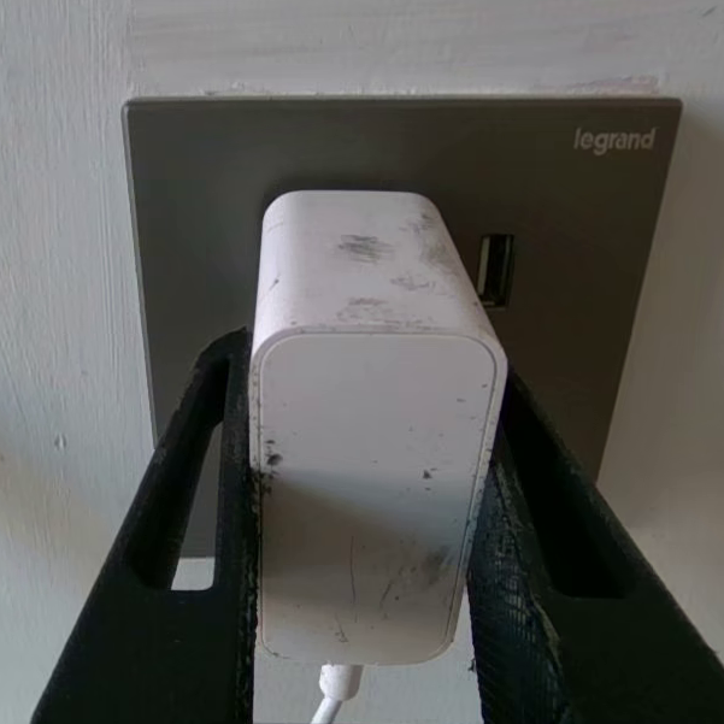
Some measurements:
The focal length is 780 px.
> What's the physical length of the small white rounded cube adapter? Tell me briefly.
Estimated 0.073 m.
> Looking at this photo, what's the depth of the small white rounded cube adapter? Tell me briefly.
Approximately 0.096 m.
> From this photo, how wide is the small white rounded cube adapter? Tell me briefly.
About 0.030 m across.
